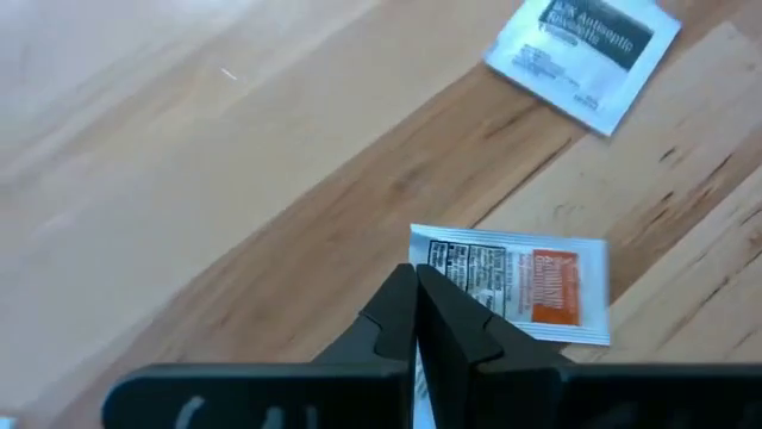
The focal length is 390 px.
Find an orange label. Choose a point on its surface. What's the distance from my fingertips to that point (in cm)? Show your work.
Where the fingertips would meet: pixel (419, 284), depth: about 11.0 cm
Orange label: pixel (554, 272), depth: about 12.7 cm
Forward = object depth - fingertip depth = 12.7 - 11.0 = 1.7 cm
Right of the fingertips: about 4.6 cm
Down from the fingertips: about -0.1 cm
Straight-line distance = sqrt(forward^2 + right^2 + down^2) = sqrt(1.7^2 + 4.6^2 + (-0.1)^2) = 4.9 cm
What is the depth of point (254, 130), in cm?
14.4
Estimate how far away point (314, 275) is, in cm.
13.0
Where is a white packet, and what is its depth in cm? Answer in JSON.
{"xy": [580, 48], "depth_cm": 14.5}
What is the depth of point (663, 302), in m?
0.125
